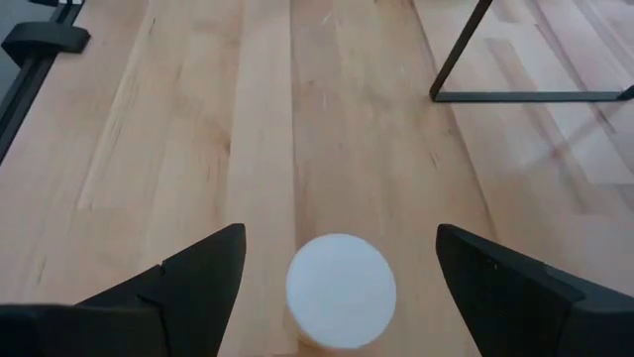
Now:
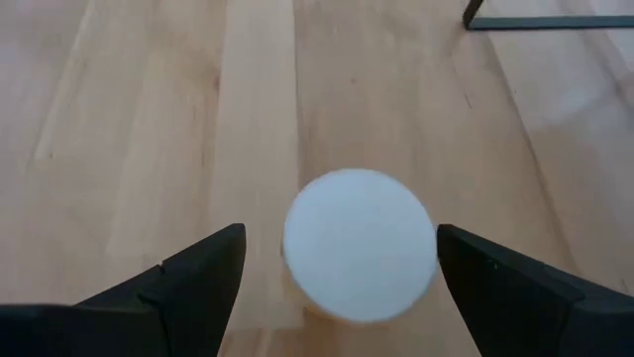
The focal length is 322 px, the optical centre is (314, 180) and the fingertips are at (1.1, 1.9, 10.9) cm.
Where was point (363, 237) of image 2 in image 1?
[344, 284]
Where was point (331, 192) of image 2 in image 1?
[321, 253]
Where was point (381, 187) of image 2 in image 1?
[357, 247]
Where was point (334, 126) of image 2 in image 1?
[323, 186]
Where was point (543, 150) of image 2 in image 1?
[495, 204]
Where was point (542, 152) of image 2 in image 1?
[494, 206]
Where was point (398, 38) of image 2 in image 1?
[376, 108]
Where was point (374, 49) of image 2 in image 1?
[357, 118]
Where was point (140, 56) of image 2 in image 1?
[164, 122]
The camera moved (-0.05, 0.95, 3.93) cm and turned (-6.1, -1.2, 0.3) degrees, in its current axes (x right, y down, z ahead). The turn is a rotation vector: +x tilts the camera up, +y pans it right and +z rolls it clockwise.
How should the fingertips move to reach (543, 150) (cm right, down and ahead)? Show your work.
In image 1: (495, 204)
Lens distortion: small
Corrected for the turn = (495, 204) rotated by (6.1, 1.2, -0.3) degrees = (504, 169)
Shift in x = 504 − 543 = -39 px
Pixels from centre = 504 − 314 = 190 px
Depth = (focal length × move right − pixels from centre × move ahead) ÷ shift = (322 × (-0.05) − 190 × 3.93) ÷ (-39) = (-16.1 − 746.7) ÷ (-39) = -762.8 ÷ (-39) = 19.6 cm
Right of the camera ≈ 14.1 cm
Down from the camera ≈ -1.9 cm
From the fingertips = (right, down, depth) − fingertips = (14.1, -1.9, 19.6) − (1.1, 1.9, 10.9) = (13.0, -3.8, 8.7) cm
Between the fingers? no
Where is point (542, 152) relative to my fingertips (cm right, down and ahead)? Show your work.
In image 1: (494, 206)
Lens distortion: small
Corrected for the turn = (494, 206) rotated by (6.1, 1.2, -0.3) degrees = (502, 171)
Shift in x = 502 − 542 = -40 px
Pixels from centre = 502 − 314 = 188 px
Depth = (focal length × move right − pixels from centre × move ahead) ÷ shift = (322 × (-0.05) − 188 × 3.93) ÷ (-40) = (-16.1 − 738.84) ÷ (-40) = -754.94 ÷ (-40) = 18.9 cm
Right of the camera ≈ 13.6 cm
Down from the camera ≈ -1.7 cm
From the fingertips = (right, down, depth) − fingertips = (13.6, -1.7, 18.9) − (1.1, 1.9, 10.9) = (12.5, -3.6, 8.0) cm
Between the fingers? no
